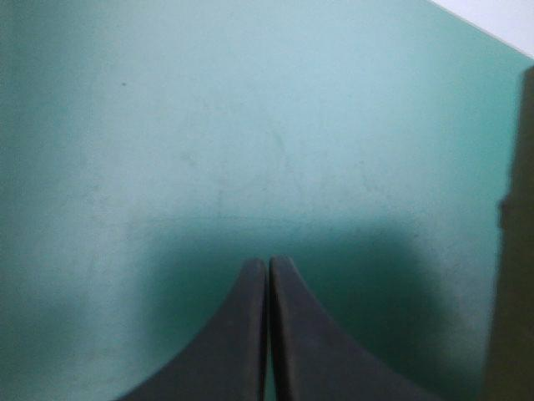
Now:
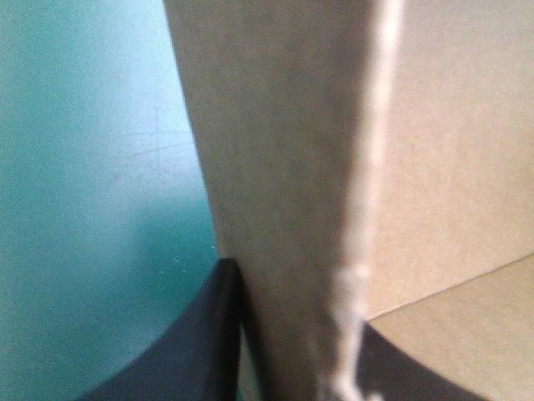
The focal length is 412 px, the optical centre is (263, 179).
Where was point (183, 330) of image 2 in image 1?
on the gripper
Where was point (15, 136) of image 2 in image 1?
[92, 229]
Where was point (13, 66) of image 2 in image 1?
[97, 153]
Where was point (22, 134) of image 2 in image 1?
[100, 226]
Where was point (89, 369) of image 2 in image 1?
out of view
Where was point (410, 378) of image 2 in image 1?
on the gripper
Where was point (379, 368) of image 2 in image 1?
on the gripper
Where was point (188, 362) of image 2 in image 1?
on the gripper
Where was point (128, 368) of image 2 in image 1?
on the gripper
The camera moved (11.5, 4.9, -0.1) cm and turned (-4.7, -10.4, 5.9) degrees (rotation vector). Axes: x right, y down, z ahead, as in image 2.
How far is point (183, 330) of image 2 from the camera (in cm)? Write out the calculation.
In image 1: it moves with the camera, so can't triangulate
Depth by eye ≈ 8.0 cm
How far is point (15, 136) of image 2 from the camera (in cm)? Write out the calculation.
In image 1: (92, 229)
Lens distortion: small
With the camera's turn undone = (92, 229) rotated by (4.7, 10.4, -5.9) degrees = (179, 206)
Disparity in x = 179 − 15 = 164 px
Pixels from centre = 179 − 263 = -84 px
Depth = (focal length × move right − pixels from centre × move ahead) ÷ disparity = (412 × 11.5 − (-84) × (-0.1)) ÷ 164 = (4738 − 8.4) ÷ 164 = 4729.6 ÷ 164 = 28.8 cm
